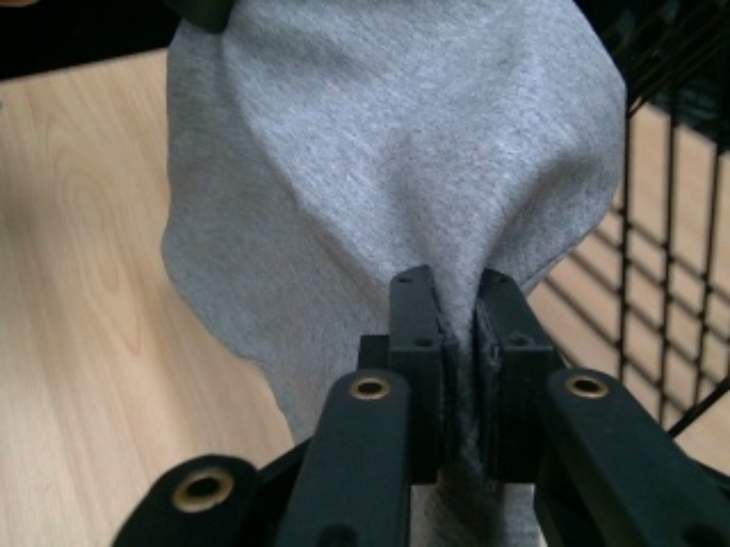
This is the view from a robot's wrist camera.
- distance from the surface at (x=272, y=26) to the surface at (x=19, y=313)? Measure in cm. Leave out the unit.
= 23.0
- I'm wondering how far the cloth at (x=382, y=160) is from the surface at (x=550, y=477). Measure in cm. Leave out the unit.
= 9.3
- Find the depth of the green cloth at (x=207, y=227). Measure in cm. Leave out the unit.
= No green cloth in view.
